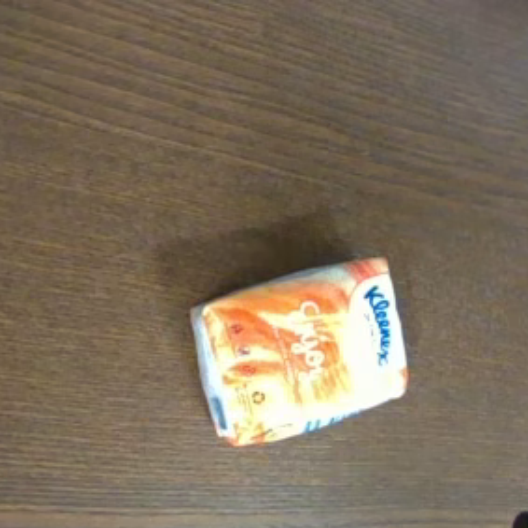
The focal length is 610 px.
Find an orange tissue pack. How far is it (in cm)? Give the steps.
Location: (303, 357)
Endpoints: (202, 377), (400, 328)
Apparent span = √((400 − 202)² + (377 − 328)²) = 204 px
Actual span ≈ 7.6 cm
Depth = focal length × actual span / apparent span = 610 × 7.6 / 204 = 22.7 cm
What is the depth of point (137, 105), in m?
0.23
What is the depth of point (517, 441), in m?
0.27
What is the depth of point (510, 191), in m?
0.27
